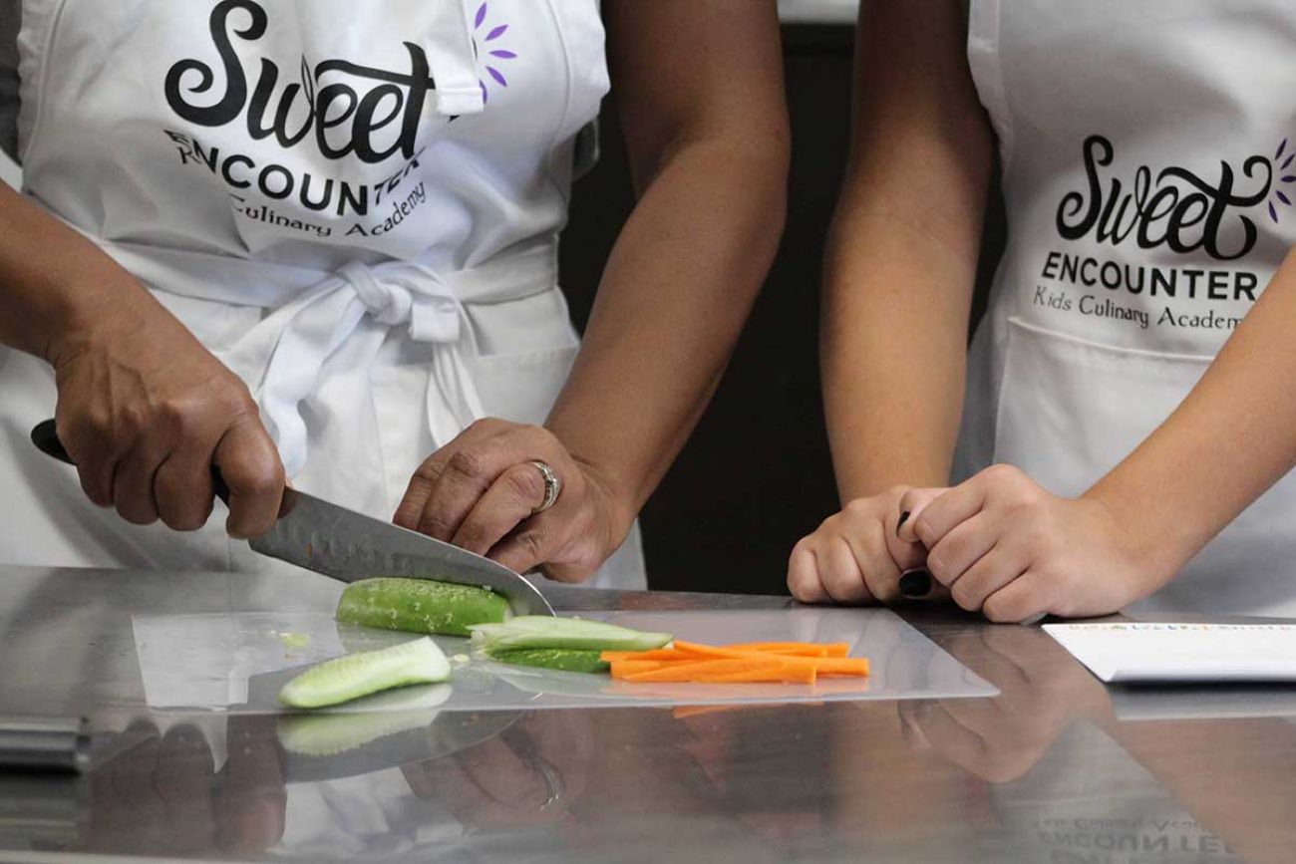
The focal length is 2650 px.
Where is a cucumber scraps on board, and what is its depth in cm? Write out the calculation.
Pixel: (561, 642)
Edge pixels: (474, 639), (668, 642)
Size in pixels = √((668 − 474)² + (642 − 639)²) = 194 px
Real size ≈ 10.6 cm
Depth = focal length × real size ÷ size in pixels = 2650 × 10.6 ÷ 194 = 144.8 cm
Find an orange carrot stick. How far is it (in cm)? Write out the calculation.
Pixel: (707, 669)
Edge pixels: (626, 677), (778, 662)
Size in pixels = √((778 − 626)² + (677 − 662)²) = 153 px
Real size ≈ 8.1 cm
Depth = focal length × real size ÷ size in pixels = 2650 × 8.1 ÷ 153 = 140.3 cm
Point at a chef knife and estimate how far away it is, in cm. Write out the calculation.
Pixel: (358, 544)
Edge pixels: (31, 439), (552, 610)
Size in pixels = √((552 − 31)² + (610 − 439)²) = 548 px
Real size ≈ 32.4 cm
Depth = focal length × real size ÷ size in pixels = 2650 × 32.4 ÷ 548 = 156.7 cm
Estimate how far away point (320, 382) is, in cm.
173.4
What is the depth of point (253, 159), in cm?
165.1
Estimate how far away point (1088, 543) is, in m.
1.54
